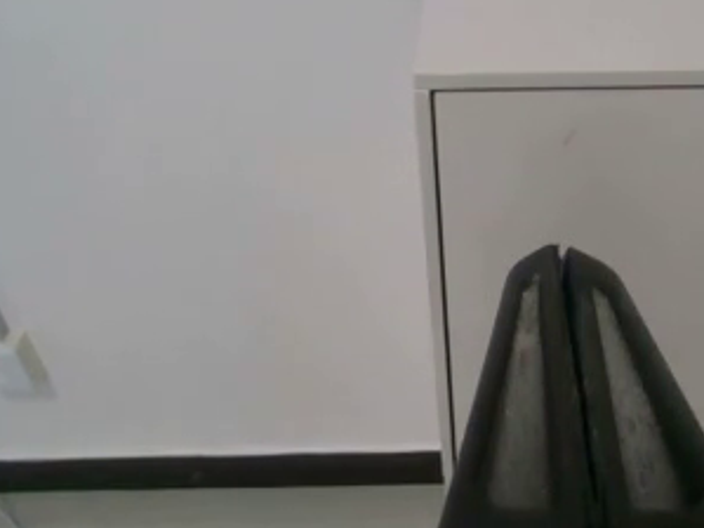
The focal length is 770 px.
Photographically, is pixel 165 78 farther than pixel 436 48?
Yes

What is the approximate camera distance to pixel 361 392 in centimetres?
100.1

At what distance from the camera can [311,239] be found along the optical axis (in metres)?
0.86

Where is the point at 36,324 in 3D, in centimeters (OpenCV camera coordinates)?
(-36.1, 7.2, 98.2)

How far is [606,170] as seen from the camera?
46.0 cm

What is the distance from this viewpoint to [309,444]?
3.523 feet

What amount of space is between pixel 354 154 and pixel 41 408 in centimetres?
57.5

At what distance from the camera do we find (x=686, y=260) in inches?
19.59

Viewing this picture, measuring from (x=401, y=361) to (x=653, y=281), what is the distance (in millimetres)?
486

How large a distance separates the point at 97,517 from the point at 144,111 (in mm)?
619

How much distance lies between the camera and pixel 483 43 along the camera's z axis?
0.46 metres

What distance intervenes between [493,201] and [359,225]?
37.0cm

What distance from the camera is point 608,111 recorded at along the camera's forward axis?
437mm

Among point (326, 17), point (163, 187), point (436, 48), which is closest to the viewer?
point (436, 48)

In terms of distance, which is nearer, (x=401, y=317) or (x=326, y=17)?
(x=326, y=17)

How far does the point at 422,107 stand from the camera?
17.44 inches

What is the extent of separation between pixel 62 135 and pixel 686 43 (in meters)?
0.60

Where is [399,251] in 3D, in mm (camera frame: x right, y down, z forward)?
(53, -14, 856)

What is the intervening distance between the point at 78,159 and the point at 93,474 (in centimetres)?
51.2

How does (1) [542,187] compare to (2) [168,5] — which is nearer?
(1) [542,187]

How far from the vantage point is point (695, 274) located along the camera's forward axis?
504 mm

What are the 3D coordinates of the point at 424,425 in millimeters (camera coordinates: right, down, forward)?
(97, 215, 1021)

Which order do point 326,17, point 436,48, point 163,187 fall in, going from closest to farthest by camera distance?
point 436,48
point 326,17
point 163,187
